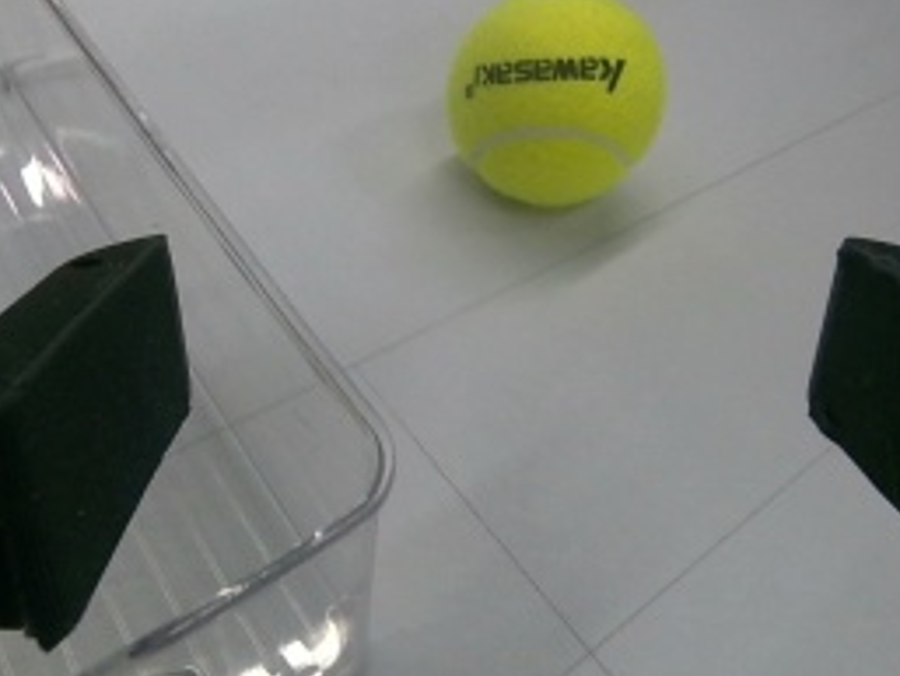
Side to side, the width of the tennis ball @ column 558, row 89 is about 0.06 metres.
